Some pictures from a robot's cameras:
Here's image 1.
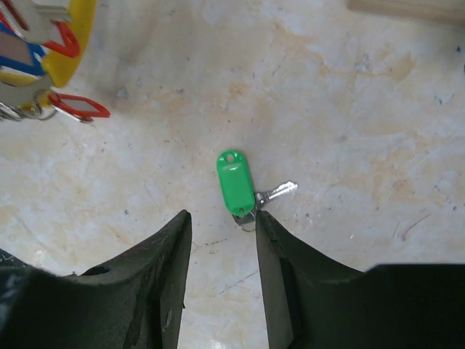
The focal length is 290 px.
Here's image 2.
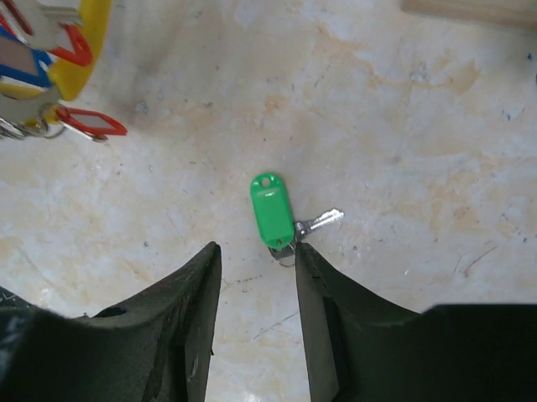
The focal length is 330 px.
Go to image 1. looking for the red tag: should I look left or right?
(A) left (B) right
A
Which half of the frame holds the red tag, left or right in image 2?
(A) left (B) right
A
